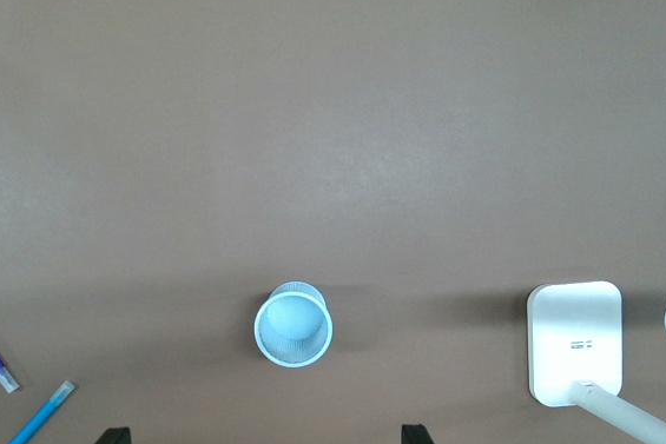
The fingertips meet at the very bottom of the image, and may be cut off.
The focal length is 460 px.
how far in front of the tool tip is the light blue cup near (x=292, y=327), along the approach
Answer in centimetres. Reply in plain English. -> Roughly 43.4cm ahead of the tips.
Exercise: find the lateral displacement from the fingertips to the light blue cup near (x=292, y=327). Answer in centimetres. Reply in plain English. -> Estimate: 0.9cm right.
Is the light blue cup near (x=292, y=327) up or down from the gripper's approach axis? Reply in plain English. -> Move down.
